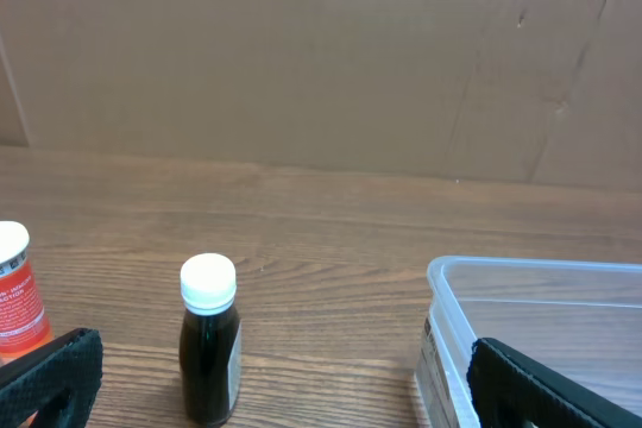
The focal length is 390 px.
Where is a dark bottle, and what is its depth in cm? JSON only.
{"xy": [209, 337], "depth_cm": 20.5}
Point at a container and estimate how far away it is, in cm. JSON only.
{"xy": [574, 310], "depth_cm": 27.1}
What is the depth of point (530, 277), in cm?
25.4
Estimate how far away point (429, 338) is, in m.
0.247
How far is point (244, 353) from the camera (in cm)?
29.6
